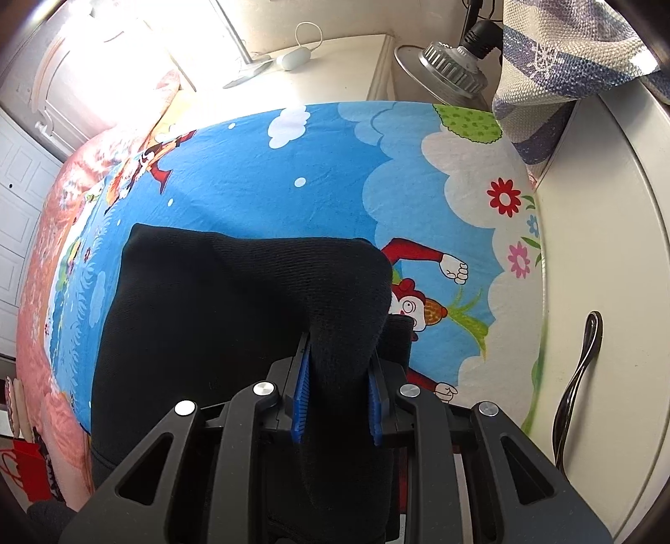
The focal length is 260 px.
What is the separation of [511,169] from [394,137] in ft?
0.417

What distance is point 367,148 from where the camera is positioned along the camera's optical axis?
0.241 metres

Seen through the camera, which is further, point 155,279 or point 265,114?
point 265,114

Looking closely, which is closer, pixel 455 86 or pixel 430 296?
pixel 430 296

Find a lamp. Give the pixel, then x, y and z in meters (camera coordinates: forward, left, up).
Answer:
(451, 72), at (0.247, -0.160, 0.290)

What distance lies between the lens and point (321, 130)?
26.4 centimetres

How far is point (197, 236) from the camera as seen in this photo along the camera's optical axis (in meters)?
0.154

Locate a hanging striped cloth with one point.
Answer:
(565,62)

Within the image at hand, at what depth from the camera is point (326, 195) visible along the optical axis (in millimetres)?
234

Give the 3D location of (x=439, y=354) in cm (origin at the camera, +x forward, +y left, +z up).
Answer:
(17.2, -7.4, -5.4)

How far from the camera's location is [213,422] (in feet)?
0.214

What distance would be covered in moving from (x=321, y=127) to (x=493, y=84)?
0.982 feet

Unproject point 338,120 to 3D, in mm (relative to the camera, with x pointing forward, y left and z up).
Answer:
(263, -1, 187)

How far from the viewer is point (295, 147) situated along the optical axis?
26.5 centimetres

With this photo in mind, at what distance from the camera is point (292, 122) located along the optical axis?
0.919 feet

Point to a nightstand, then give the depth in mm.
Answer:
(325, 78), 356 mm

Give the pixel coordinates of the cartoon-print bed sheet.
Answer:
[258, 168]

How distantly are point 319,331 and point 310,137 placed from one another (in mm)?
243

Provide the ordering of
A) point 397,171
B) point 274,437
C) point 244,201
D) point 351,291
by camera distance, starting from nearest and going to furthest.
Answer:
1. point 274,437
2. point 351,291
3. point 397,171
4. point 244,201

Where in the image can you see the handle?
[576, 376]

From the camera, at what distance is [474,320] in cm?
17.2

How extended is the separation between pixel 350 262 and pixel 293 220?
0.133 m
